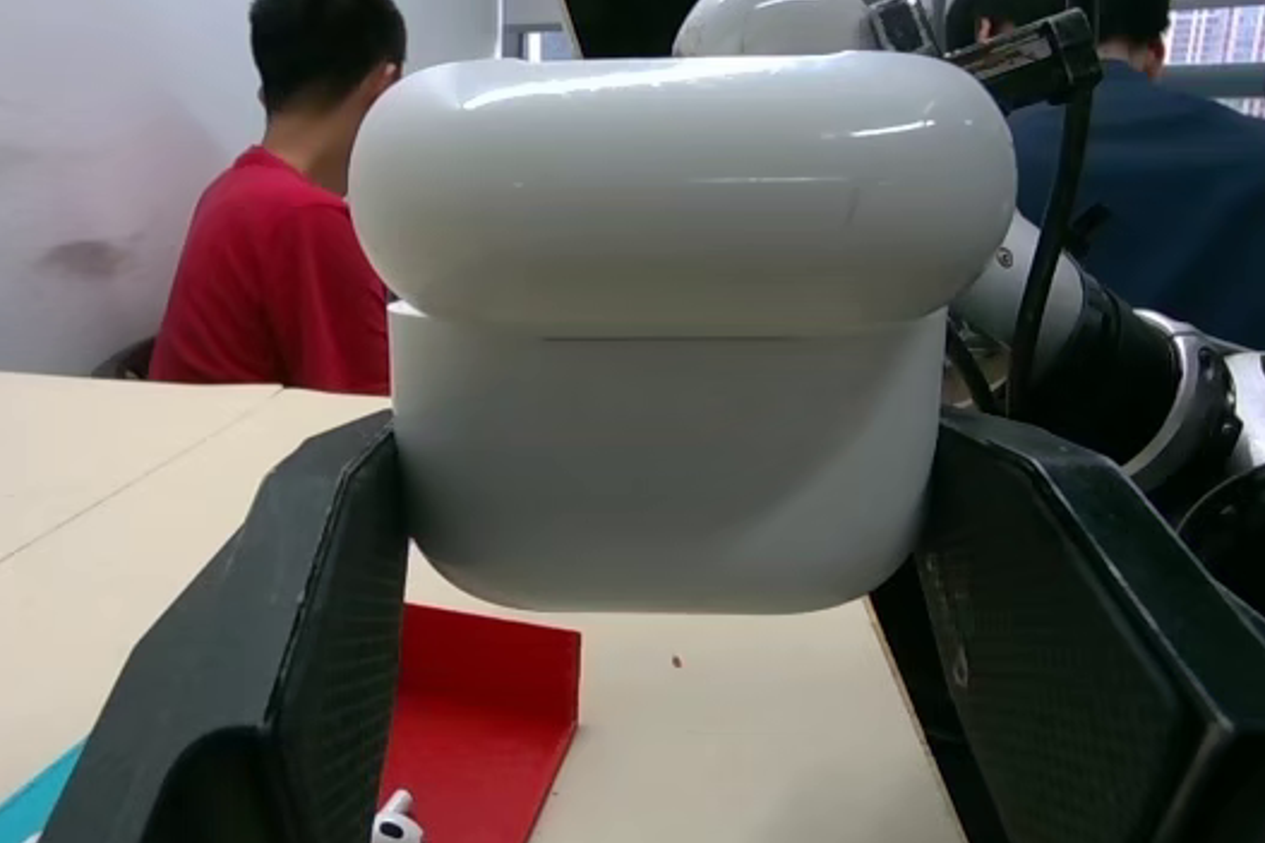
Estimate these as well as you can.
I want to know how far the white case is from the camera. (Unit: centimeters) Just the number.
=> 8.5
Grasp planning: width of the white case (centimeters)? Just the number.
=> 5.0
